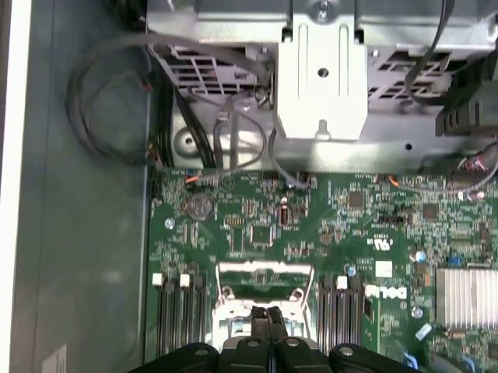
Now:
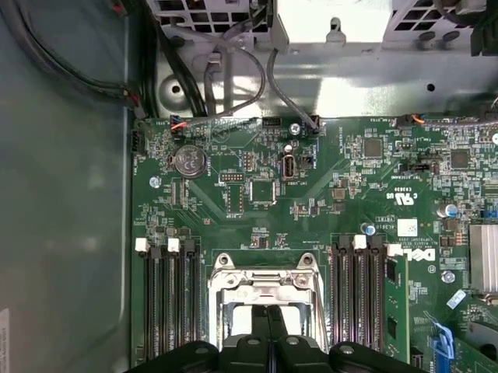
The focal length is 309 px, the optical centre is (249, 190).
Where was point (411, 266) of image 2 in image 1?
[385, 303]
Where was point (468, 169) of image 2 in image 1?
[437, 221]
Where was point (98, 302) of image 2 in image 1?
[121, 330]
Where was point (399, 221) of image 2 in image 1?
[377, 263]
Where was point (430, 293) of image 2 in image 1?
[401, 326]
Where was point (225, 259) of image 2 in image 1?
[227, 291]
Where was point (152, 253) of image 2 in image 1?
[166, 287]
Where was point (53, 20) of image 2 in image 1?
[100, 112]
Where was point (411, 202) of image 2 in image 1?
[387, 247]
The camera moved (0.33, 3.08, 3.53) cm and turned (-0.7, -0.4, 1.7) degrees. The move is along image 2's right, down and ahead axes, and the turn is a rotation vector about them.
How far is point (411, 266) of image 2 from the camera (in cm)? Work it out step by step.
In image 1: (385, 303)
Lens distortion: small
Corrected for the turn = (385, 303) rotated by (0.7, 0.4, -1.7) degrees = (390, 295)
Parallax in y = 295 - 266 = 29 px
Pixels from centre = 295 - 190 = 105 px
Depth = (focal length * move down - pixels from centre * move ahead) / parallax = (309 * 3.08 - 105 * 3.53) / 29 = (951.72 - 370.65) / 29 = 581.07 / 29 = 20.0 cm
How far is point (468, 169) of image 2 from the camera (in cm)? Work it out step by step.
In image 1: (437, 221)
Lens distortion: small
Corrected for the turn = (437, 221) rotated by (0.7, 0.4, -1.7) degrees = (441, 212)
Parallax in y = 212 - 169 = 43 px
Pixels from centre = 212 - 190 = 22 px
Depth = (focal length * move down - pixels from centre * move ahead) / parallax = (309 * 3.08 - 22 * 3.53) / 43 = (951.72 - 77.66) / 43 = 874.06 / 43 = 20.3 cm
